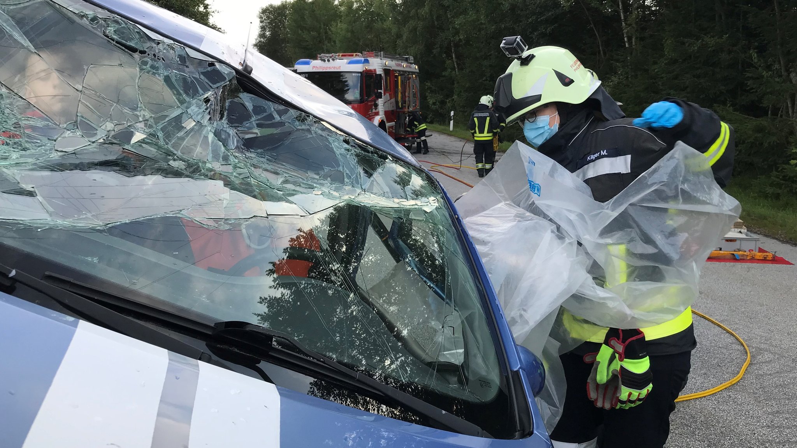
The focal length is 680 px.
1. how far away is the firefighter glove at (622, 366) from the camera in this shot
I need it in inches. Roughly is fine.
74 inches
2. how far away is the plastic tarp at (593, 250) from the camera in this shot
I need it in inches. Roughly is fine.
76 inches
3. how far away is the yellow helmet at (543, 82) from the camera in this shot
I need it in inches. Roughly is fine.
85 inches
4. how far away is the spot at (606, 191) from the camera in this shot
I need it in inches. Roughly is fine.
79 inches
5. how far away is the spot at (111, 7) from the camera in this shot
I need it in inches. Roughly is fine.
68 inches
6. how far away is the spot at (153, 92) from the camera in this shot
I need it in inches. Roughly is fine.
73 inches
